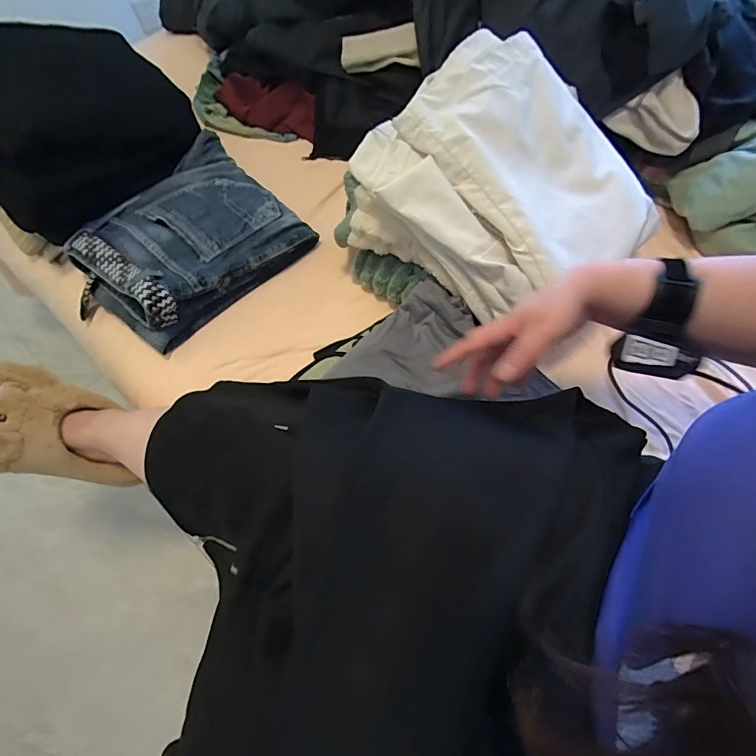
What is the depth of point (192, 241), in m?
0.620
